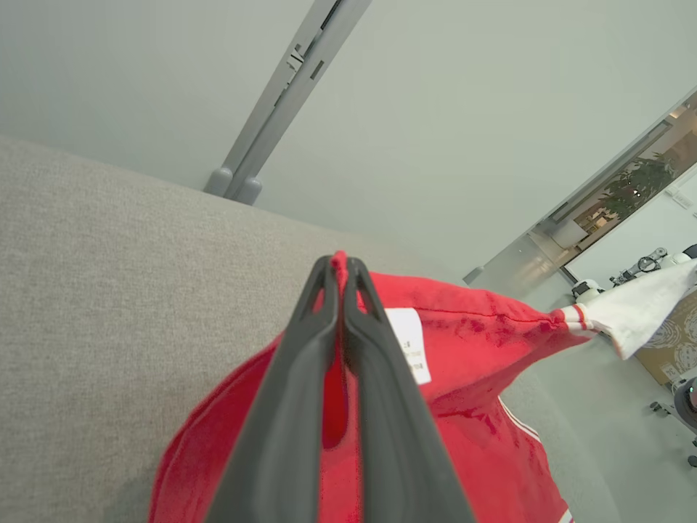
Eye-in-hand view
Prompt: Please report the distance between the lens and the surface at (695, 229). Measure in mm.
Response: 2980 mm

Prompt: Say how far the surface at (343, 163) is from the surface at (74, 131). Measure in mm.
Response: 466 mm

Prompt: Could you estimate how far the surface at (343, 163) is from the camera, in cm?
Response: 73.5 cm

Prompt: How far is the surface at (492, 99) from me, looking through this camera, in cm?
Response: 74.9 cm

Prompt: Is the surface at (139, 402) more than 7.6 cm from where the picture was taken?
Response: yep

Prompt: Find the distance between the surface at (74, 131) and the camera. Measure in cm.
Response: 48.6 cm

